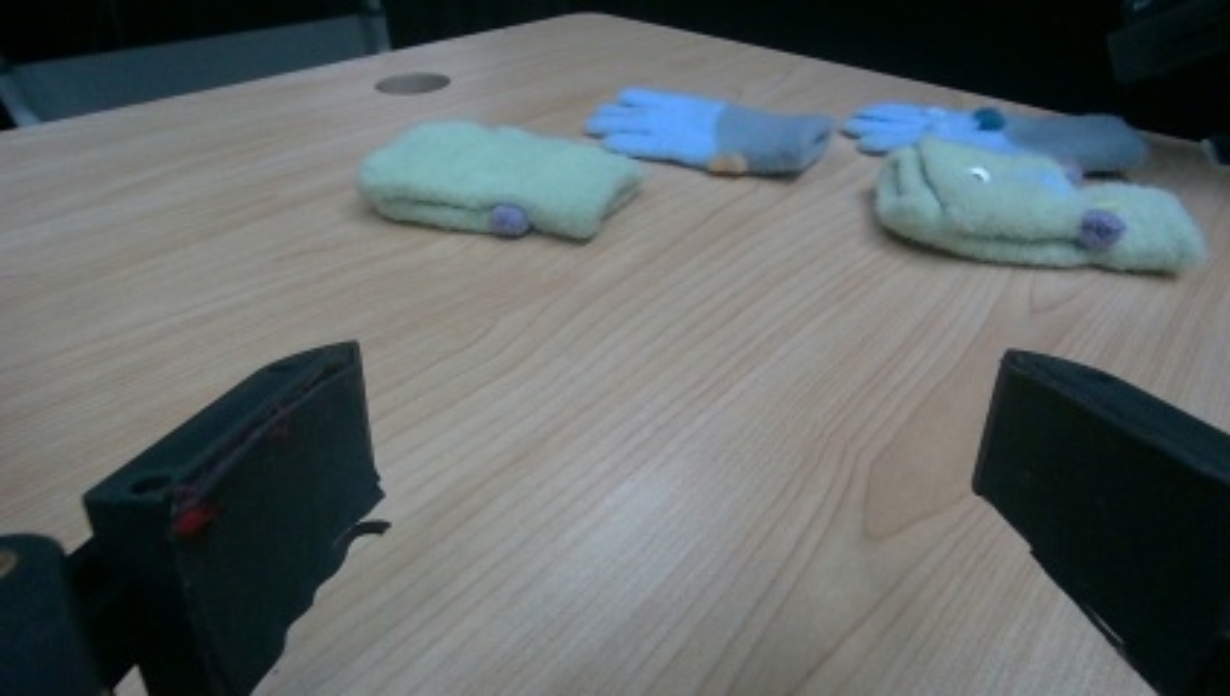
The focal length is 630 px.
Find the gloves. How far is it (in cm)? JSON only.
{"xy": [500, 178], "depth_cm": 26.2}
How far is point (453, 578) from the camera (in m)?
0.14
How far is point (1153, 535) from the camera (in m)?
0.06
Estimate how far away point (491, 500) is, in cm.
15.6
